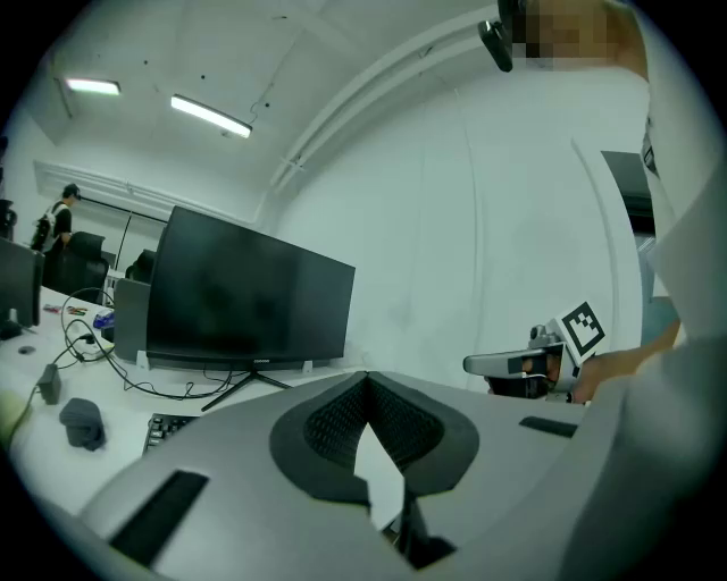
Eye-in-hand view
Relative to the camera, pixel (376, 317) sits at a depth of 88.2 centimetres.
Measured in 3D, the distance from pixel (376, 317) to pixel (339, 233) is 80.2 centimetres.
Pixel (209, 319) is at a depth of 32.9 centimetres.
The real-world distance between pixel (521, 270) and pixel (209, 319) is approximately 93.6 centimetres.
